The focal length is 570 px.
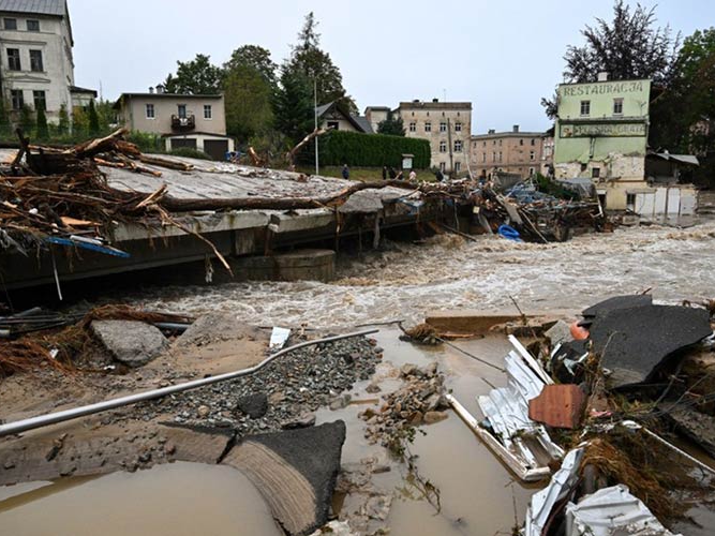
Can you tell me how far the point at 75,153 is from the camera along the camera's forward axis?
37.1 feet

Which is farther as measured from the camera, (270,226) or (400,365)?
(270,226)

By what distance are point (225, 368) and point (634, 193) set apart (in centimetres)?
3836

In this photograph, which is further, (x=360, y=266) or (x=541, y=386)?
(x=360, y=266)

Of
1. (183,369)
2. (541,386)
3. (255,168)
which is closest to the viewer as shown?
(541,386)

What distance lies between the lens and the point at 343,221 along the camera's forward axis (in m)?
15.9

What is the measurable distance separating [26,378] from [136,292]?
18.4 ft

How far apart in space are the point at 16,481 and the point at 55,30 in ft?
162

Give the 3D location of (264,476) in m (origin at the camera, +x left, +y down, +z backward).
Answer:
(0.73, 1.63, -4.41)

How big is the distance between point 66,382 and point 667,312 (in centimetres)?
661

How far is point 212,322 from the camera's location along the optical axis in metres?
8.00

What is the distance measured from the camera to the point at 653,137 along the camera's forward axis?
51.3 m

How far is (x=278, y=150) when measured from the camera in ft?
121

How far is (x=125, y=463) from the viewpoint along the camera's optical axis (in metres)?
4.66

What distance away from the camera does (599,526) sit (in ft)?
11.0

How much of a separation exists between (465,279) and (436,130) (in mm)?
62282

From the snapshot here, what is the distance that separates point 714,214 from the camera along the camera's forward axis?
116 feet

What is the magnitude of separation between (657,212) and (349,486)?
3755 centimetres

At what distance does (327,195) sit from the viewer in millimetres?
16161

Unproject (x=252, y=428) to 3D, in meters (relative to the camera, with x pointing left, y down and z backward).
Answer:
(0.96, 1.47, -5.16)

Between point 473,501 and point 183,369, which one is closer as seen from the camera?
point 473,501

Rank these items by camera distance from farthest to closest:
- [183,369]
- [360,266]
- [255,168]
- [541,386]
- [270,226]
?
[255,168]
[360,266]
[270,226]
[183,369]
[541,386]

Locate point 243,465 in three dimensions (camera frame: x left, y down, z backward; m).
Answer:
(0.92, 1.60, -4.57)
